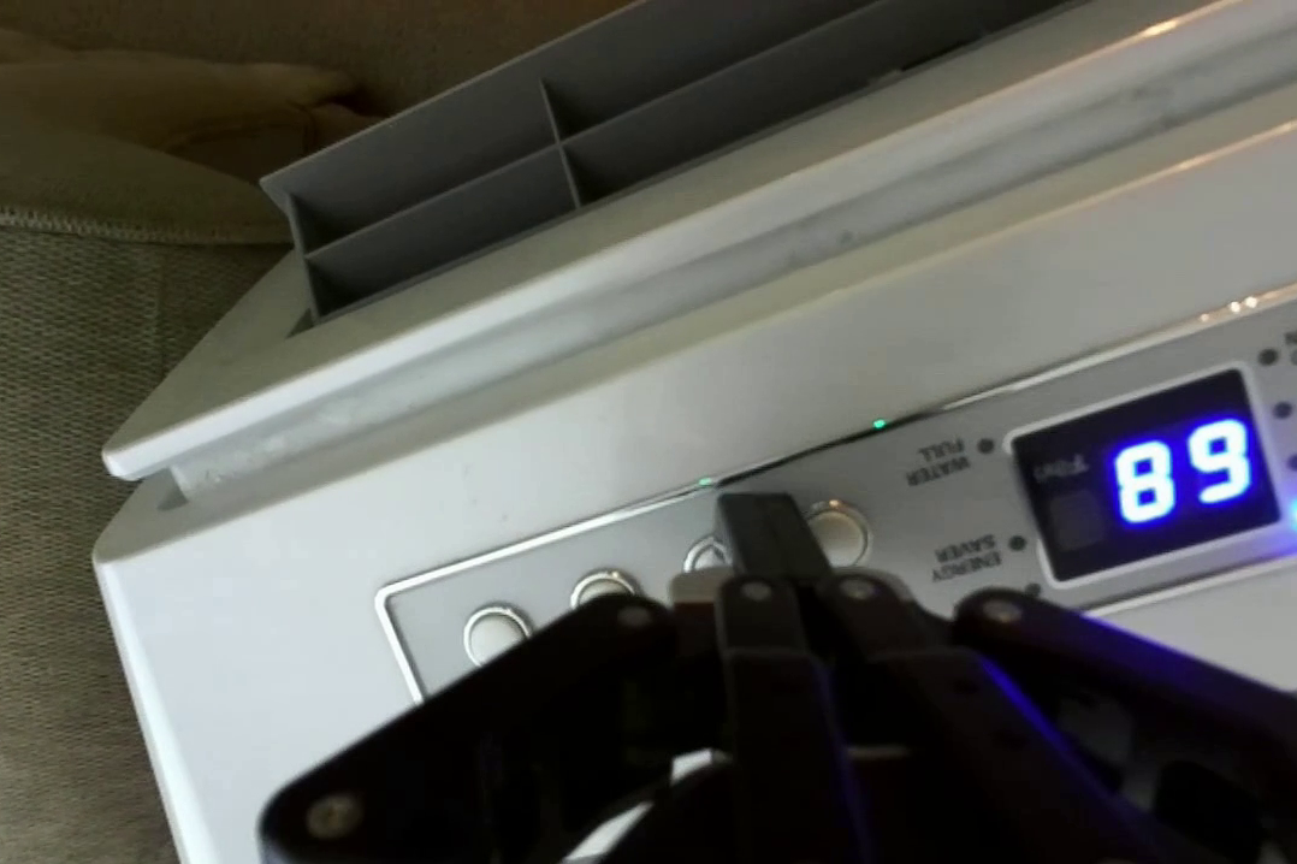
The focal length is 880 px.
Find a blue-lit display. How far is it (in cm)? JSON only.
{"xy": [1144, 474], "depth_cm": 16.6}
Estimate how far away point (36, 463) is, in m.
0.346
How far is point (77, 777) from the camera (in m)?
0.414
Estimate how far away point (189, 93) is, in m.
0.651
